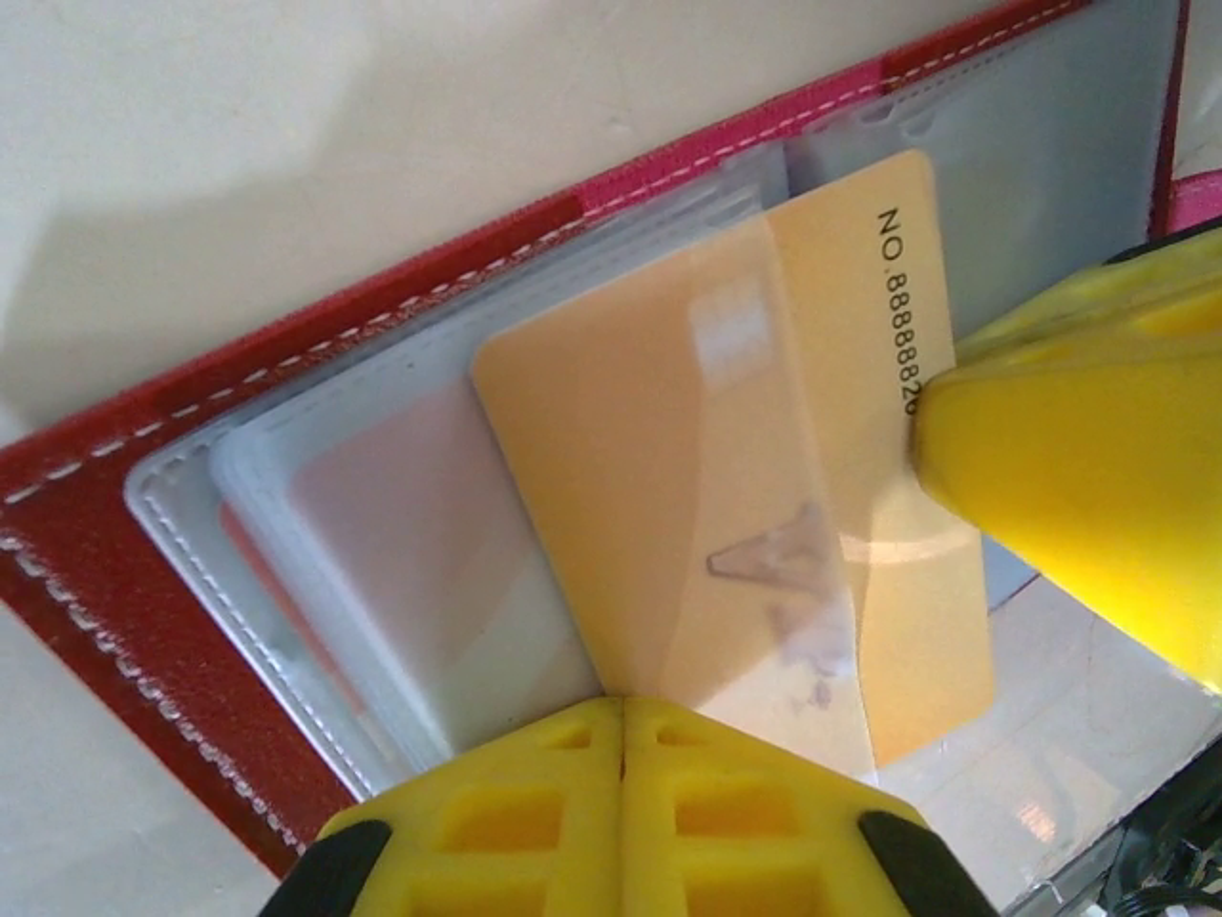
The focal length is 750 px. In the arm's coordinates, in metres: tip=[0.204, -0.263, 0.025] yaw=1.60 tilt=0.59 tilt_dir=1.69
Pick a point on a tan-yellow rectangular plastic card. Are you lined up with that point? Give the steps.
Tan-yellow rectangular plastic card: pixel (745, 516)
Going straight down, the gripper lands at: (584, 694)
Offset right in the image ≈ 0.016 m
Offset up in the image ≈ 0.028 m
Image right, in the arm's axes = (cos(yaw), sin(yaw)) = (cos(1.60), sin(1.60)) = (-0.029, 1.000)
Image up, in the arm's axes = (-sin(yaw), cos(yaw)) = (-1.000, -0.029)
Move = offset right × image right + offset up × image up = 0.016 × (-0.029, 1.000) + 0.028 × (-1.000, -0.029) = (-0.028, 0.015) m
New position = tip + move = (0.204, -0.263) + (-0.028, 0.015) = (0.176, -0.248) m
Distance to move = √((-0.028)² + 0.015²) = 0.032 m
Lined up (within 0.02 m)? 0.032 ≥ 0.02, so no
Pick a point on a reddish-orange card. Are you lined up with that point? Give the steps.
Reddish-orange card: pixel (373, 516)
Going straight down, the gripper lands at: (584, 694)
Offset right in the image ≈ -0.025 m
Offset up in the image ≈ 0.036 m
Image right, in the arm's axes = (cos(yaw), sin(yaw)) = (cos(1.60), sin(1.60)) = (-0.029, 1.000)
Image up, in the arm's axes = (-sin(yaw), cos(yaw)) = (-1.000, -0.029)
Move = offset right × image right + offset up × image up = -0.025 × (-0.029, 1.000) + 0.036 × (-1.000, -0.029) = (-0.035, -0.026) m
New position = tip + move = (0.204, -0.263) + (-0.035, -0.026) = (0.169, -0.289) m
Distance to move = √((-0.035)² + (-0.026)²) = 0.044 m
Lined up (within 0.02 m)? 0.044 ≥ 0.02, so no
